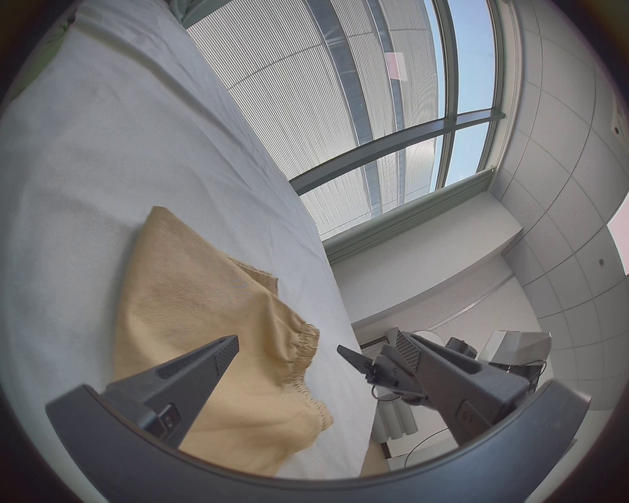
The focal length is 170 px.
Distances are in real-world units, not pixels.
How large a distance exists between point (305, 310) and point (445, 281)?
200.4cm

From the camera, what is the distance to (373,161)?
1.283m

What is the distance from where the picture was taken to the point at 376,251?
199.9cm

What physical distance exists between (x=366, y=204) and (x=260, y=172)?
1.325m

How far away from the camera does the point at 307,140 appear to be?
109.7cm

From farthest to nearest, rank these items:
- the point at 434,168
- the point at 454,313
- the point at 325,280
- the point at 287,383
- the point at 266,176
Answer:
the point at 454,313, the point at 434,168, the point at 325,280, the point at 266,176, the point at 287,383

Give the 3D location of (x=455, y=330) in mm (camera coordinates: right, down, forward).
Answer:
(2013, 1112, 1831)

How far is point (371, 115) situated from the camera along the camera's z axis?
1.013 meters

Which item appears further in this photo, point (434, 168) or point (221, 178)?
point (434, 168)

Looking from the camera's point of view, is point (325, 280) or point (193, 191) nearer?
point (193, 191)

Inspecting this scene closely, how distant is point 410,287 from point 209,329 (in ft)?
6.522

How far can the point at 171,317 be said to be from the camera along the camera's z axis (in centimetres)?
9.5

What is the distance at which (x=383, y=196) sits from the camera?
162.8 centimetres

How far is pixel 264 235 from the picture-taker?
1.265ft

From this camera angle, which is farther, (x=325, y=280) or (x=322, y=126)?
(x=322, y=126)

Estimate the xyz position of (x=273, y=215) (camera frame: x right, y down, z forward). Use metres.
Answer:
(-0.124, -0.112, 0.508)

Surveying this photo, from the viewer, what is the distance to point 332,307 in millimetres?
711

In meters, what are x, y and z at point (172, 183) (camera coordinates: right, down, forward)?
(-0.183, -0.089, 0.171)

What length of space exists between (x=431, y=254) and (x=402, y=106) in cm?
156.0

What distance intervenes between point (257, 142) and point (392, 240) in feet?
5.916

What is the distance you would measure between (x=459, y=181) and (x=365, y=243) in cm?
143.0

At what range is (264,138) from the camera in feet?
3.281

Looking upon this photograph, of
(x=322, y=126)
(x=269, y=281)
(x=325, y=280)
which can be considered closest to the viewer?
(x=269, y=281)
